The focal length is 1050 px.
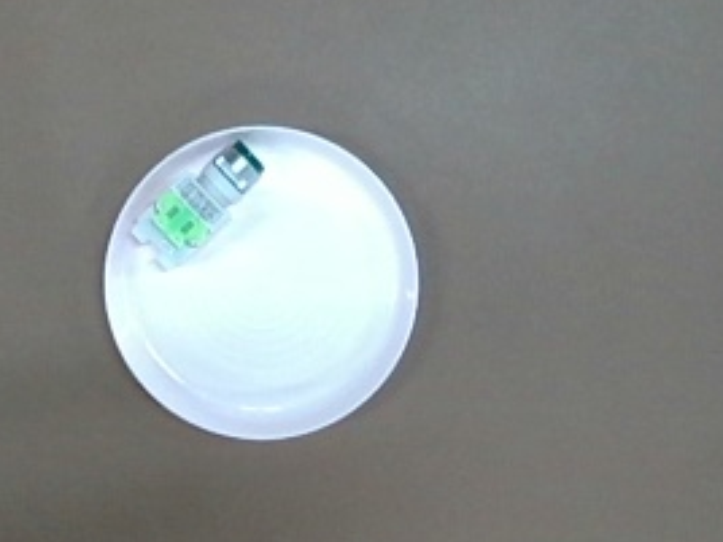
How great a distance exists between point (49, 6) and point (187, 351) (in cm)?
22.0

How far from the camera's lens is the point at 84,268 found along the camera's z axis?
0.62 metres

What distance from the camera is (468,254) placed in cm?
63.5

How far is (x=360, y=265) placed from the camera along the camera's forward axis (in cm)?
62.7

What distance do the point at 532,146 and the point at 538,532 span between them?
0.23 meters

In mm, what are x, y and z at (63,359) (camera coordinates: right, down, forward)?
(-182, 54, 624)

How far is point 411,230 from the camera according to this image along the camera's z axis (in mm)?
632

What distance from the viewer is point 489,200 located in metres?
0.63

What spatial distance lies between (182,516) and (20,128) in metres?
0.26

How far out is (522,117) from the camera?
63.2cm

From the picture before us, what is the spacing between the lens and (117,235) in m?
0.61

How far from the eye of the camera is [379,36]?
62.5 centimetres

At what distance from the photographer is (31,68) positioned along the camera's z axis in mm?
613

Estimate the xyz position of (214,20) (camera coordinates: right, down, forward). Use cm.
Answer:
(-8.7, -14.8, 61.8)

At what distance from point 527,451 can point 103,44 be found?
35.4 cm

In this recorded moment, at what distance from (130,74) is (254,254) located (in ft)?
0.43

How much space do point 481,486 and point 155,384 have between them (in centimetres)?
20.9

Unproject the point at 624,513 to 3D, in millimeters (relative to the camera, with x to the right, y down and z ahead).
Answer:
(161, 150, 649)
